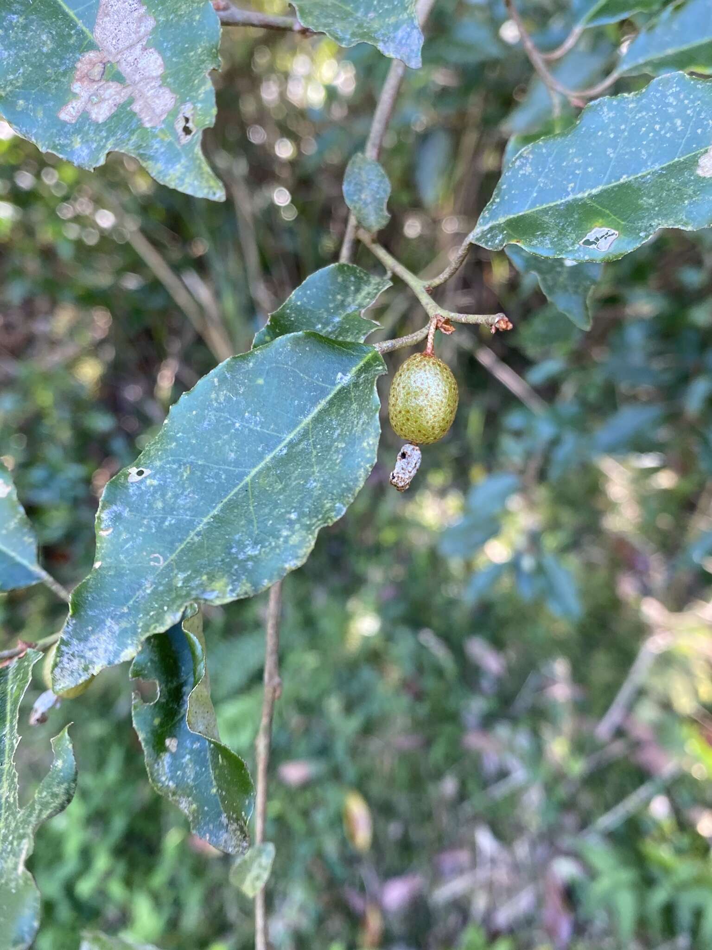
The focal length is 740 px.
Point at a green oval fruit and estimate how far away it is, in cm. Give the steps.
Location: (422, 399)
Endpoints: (418, 444), (427, 354)
Size in the image = √((427 - 418)² + (444 - 354)²) = 90 px
Actual size ≈ 1.6 cm
Distance = focal length · actual size / size in the image = 740 · 1.6 / 90 = 13.2 cm
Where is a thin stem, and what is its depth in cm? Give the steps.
Location: (422, 291)
Endpoints: (356, 235), (497, 325)
Size in the image = √((497 - 356)² + (325 - 235)²) = 167 px
Actual size ≈ 3.1 cm
Distance = focal length · actual size / size in the image = 740 · 3.1 / 167 = 13.7 cm
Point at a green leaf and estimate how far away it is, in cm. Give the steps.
Location: (227, 492)
Endpoints: (53, 677), (369, 347)
Size in the image = √((369 - 53)² + (677 - 347)²) = 457 px
Actual size ≈ 7.7 cm
Distance = focal length · actual size / size in the image = 740 · 7.7 / 457 = 12.5 cm
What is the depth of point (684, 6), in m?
0.177
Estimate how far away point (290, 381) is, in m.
0.131
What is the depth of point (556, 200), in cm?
13.3
